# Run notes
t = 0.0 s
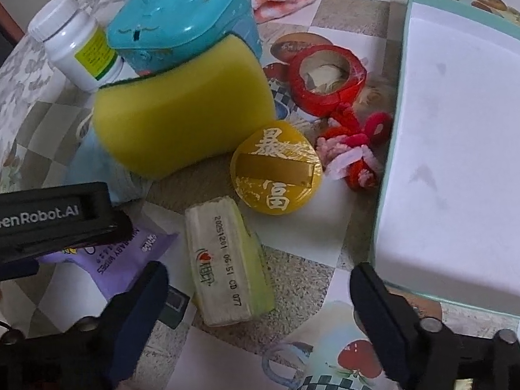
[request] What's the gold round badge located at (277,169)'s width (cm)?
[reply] Approx. 5.0 centimetres.
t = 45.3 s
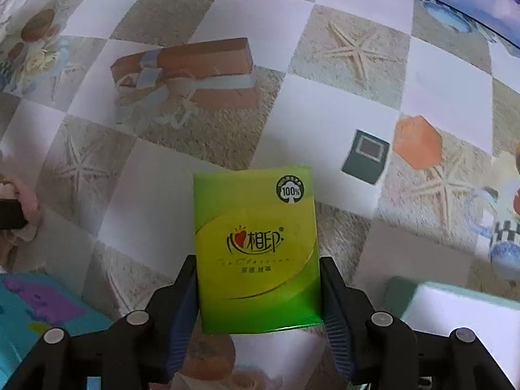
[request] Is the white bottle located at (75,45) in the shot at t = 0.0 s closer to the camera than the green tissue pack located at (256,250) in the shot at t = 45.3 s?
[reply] No.
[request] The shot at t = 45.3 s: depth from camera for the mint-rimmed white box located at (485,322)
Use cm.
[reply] Approx. 11.4 centimetres.
